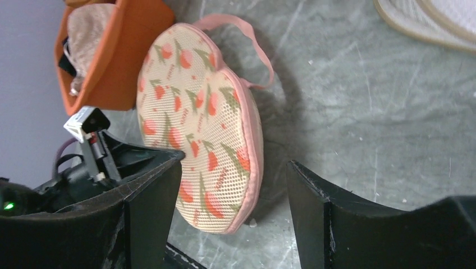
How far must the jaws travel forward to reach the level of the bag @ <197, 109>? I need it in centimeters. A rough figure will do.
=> ~12 centimeters
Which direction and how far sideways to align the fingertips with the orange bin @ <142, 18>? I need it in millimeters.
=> left 159 millimeters
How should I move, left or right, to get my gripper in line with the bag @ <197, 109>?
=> left
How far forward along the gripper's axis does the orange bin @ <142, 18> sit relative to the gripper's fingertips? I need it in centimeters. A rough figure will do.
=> ~32 centimeters
